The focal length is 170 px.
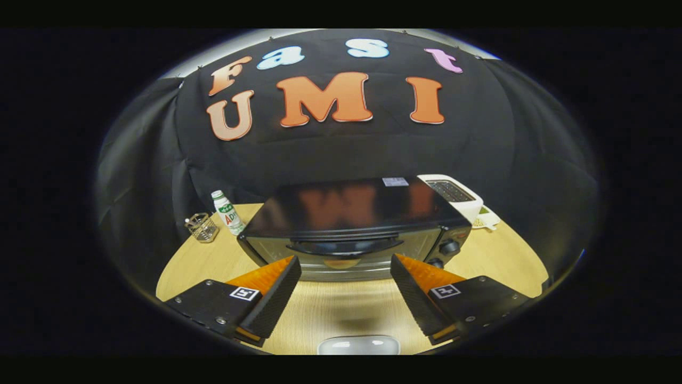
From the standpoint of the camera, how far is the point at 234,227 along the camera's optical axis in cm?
50.2

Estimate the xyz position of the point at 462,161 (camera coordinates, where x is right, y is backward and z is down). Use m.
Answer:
(0.554, -0.678, -0.206)

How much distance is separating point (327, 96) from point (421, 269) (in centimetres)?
71.7

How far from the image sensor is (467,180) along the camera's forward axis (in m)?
0.722

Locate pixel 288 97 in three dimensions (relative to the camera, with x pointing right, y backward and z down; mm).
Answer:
(-239, -582, -484)

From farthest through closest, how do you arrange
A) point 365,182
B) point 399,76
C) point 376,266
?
point 399,76, point 365,182, point 376,266

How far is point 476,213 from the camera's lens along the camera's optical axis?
332mm

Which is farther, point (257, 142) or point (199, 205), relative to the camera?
point (199, 205)

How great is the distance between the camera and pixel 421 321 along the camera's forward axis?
0.067 m

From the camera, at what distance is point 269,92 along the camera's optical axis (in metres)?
0.569

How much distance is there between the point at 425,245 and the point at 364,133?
571 millimetres

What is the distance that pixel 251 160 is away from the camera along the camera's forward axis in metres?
0.743

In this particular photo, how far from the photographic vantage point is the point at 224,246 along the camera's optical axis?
1.482 ft

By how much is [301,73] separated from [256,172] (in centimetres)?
57.3

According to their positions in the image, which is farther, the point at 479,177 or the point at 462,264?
the point at 479,177

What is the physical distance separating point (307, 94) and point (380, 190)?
1.846ft

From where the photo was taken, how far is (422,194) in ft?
1.059
